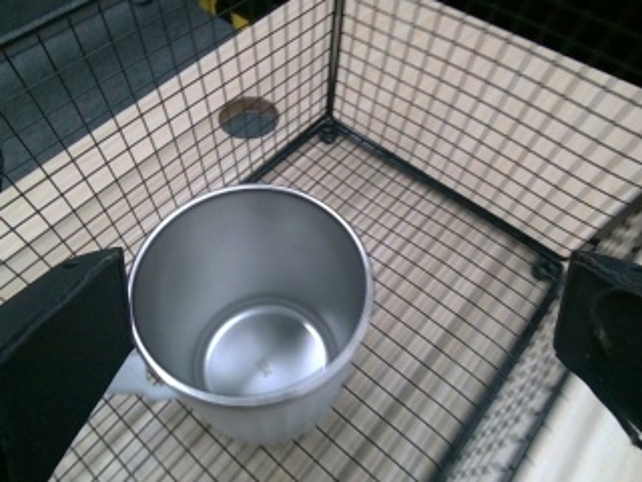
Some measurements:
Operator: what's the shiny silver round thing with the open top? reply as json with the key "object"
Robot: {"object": "cup"}
Operator: depth from camera for the point at <247, 119>
Robot: It's about 355 mm away.
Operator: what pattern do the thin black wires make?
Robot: a square grid
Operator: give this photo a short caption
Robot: metal cup in a wire basket
Operator: checking depth order, pixel <522, 159> or pixel <285, 227> nearer the camera?
Robot: Pixel <285, 227>.
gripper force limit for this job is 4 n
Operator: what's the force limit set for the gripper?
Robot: the gripper force limit is 4 n.
Operator: From the camera's point of view, is pixel <55, 49> or the cup at <253, 310> farther away?
Robot: Pixel <55, 49> is farther.
